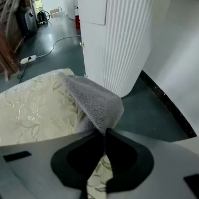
depth of the seat at column 31, row 112 (cm): 13.4
viewer distance to the spot at column 179, row 66 (cm): 38.9
distance camera to the white fluted column at column 119, row 15 (cm): 18.0
more distant: the spot at column 94, row 75 or the spot at column 44, row 57: spot at column 44, row 57
